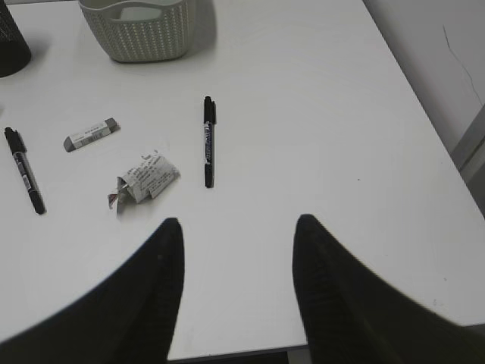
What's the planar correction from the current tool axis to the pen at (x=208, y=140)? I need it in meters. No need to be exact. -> Aligning the claw with the pen at (x=208, y=140) in gripper coordinates takes 0.03 meters left and 0.08 meters down.
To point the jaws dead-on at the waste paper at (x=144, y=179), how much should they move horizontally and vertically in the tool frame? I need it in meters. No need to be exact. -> Move the gripper 0.09 meters left and 0.09 meters down.
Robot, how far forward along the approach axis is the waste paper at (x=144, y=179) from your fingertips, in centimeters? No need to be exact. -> Something like 24 centimeters.
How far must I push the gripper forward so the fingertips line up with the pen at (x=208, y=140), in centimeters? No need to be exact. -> About 31 centimeters, forward only.
